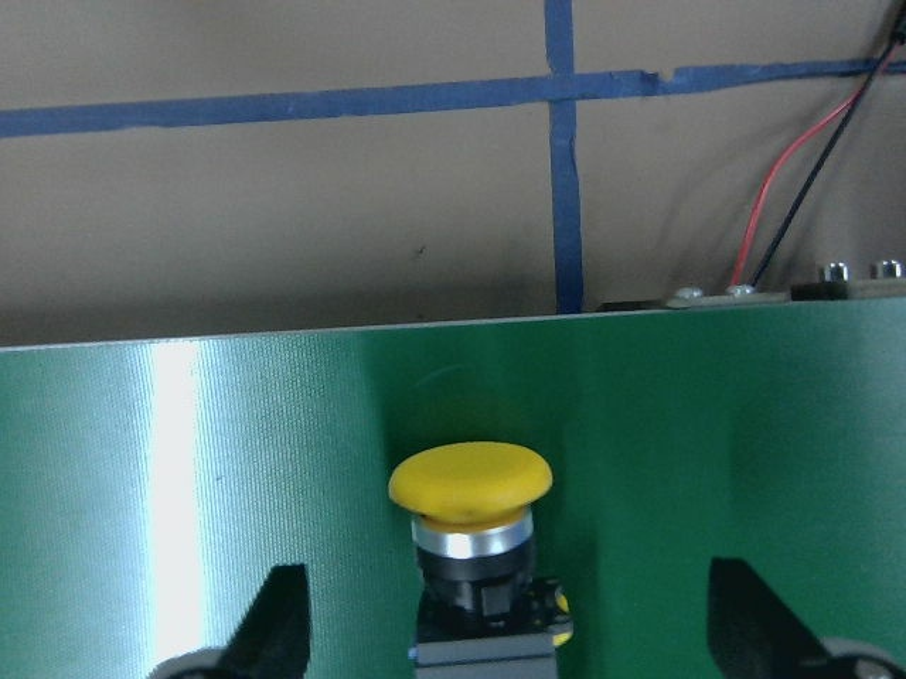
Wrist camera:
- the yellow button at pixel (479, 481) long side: 4.1 cm.
